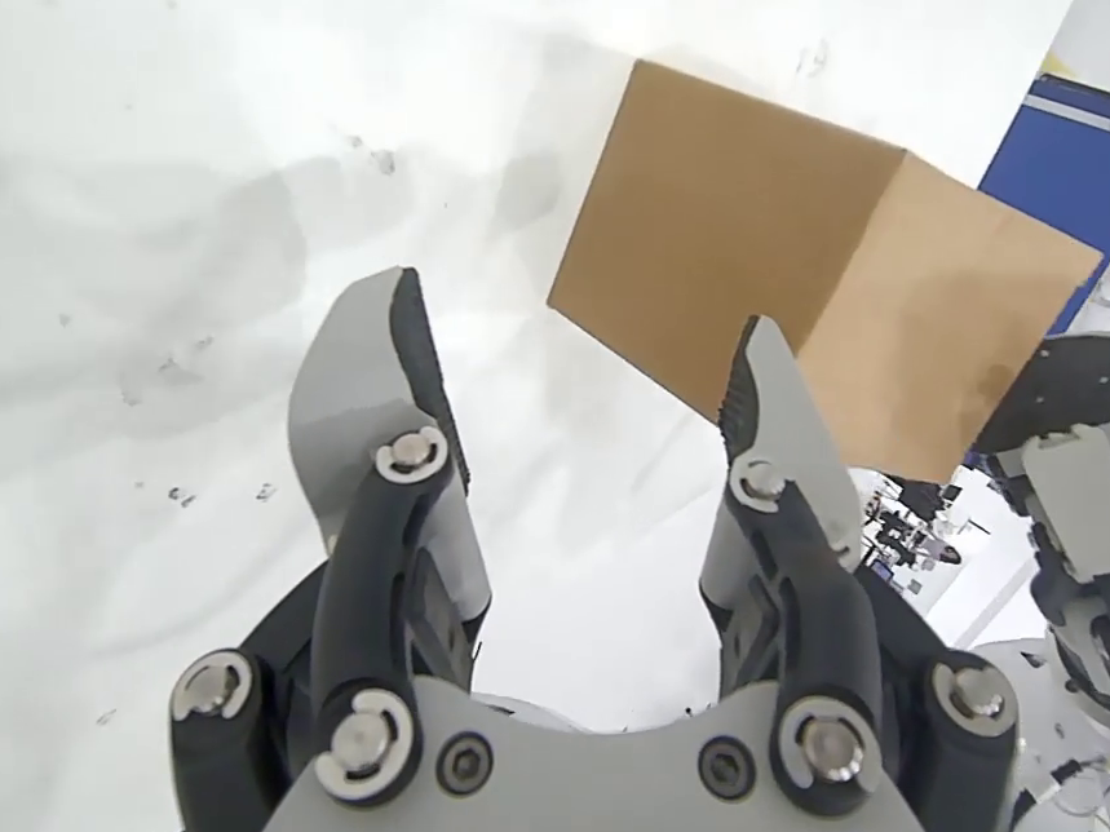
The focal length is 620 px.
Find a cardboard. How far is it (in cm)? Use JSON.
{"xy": [907, 292], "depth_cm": 15.5}
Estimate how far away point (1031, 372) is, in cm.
18.9
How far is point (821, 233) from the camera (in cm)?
14.8
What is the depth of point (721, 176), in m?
0.163
